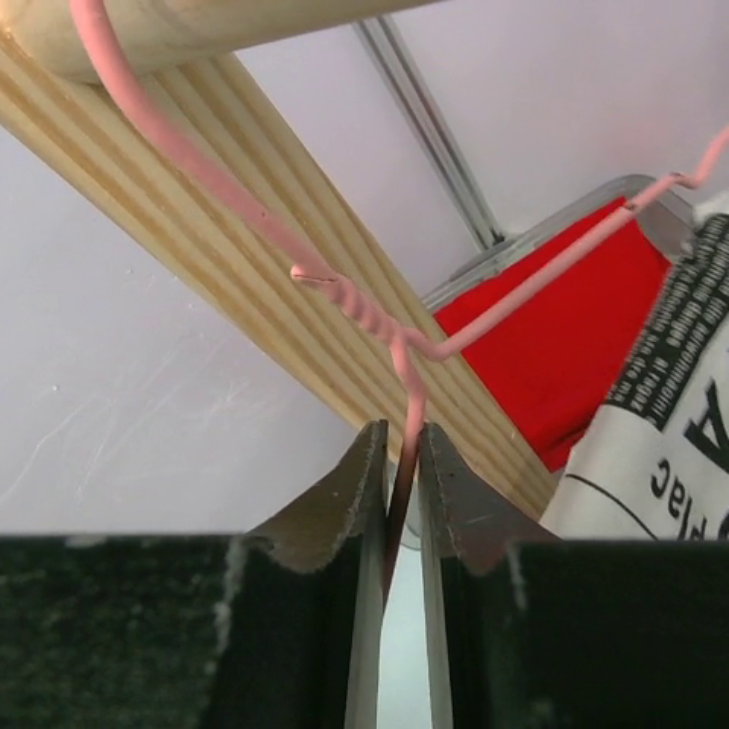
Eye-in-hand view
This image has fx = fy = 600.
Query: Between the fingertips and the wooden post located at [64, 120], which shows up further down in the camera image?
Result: the fingertips
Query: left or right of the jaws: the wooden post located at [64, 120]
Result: left
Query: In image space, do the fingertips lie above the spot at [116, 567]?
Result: yes
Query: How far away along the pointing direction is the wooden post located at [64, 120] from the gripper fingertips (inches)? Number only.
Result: 1.0
